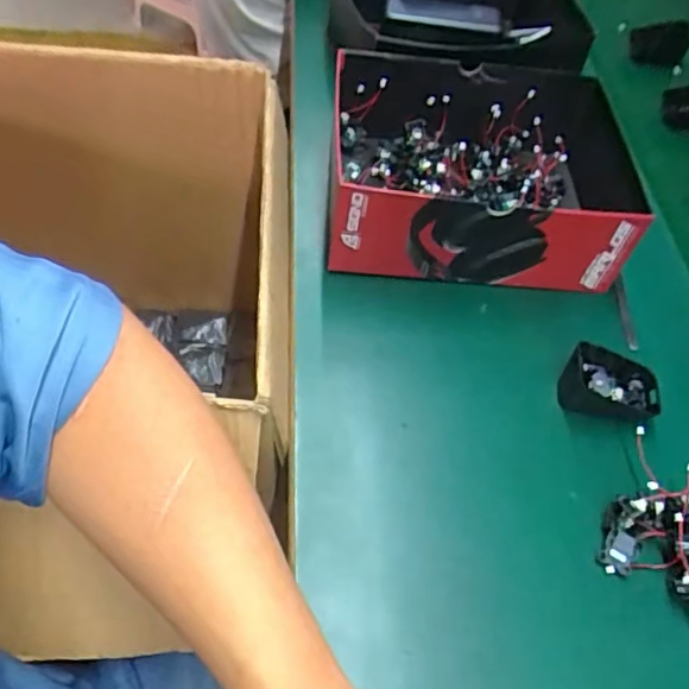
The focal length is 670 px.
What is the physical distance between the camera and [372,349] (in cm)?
51.4

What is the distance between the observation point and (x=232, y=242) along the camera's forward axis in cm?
75.9

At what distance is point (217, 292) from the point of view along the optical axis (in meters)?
0.80

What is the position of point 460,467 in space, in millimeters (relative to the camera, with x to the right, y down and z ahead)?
(79, 84, 456)

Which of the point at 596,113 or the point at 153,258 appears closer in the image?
the point at 596,113

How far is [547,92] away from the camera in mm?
605

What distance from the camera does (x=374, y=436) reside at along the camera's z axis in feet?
1.54

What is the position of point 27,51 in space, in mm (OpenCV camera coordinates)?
(-277, -256, 590)

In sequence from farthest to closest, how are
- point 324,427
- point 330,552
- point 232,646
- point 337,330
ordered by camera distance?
point 337,330
point 324,427
point 330,552
point 232,646

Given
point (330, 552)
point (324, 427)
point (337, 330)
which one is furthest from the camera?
point (337, 330)

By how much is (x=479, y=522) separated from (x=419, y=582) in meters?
0.06

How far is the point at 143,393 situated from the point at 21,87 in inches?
16.84

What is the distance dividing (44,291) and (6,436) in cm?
7.0

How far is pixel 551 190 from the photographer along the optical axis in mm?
597

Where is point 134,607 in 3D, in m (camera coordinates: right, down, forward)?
(-0.139, 0.174, 0.442)

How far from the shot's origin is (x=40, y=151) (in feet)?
2.16

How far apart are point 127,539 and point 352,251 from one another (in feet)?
0.93

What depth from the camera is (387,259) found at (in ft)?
1.74

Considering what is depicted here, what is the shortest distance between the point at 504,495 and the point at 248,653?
8.19 inches

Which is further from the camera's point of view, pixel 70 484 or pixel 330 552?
pixel 330 552

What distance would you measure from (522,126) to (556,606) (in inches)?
16.61

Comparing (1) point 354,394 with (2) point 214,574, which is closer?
(2) point 214,574

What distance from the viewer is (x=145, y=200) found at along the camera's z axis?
713 mm
